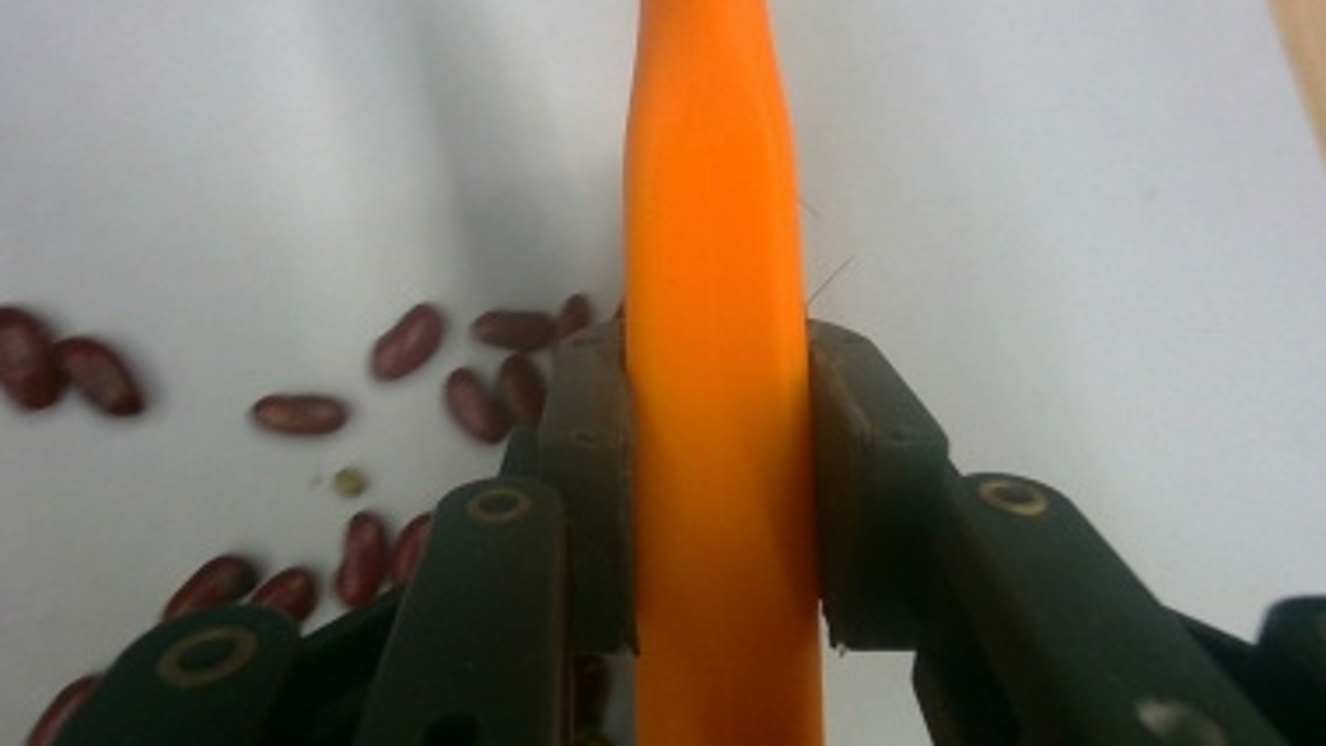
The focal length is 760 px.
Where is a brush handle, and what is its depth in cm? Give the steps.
Pixel: (718, 327)
Edges: (633, 399), (811, 393)
Span in pixels = sqrt((811 - 633)^2 + (399 - 393)^2) = 178 px
Actual span: about 2.0 cm
Distance = focal length * actual span / span in pixels = 760 * 2.0 / 178 = 8.5 cm
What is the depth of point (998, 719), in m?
0.064
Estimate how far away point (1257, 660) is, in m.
0.061
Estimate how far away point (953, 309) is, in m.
0.179
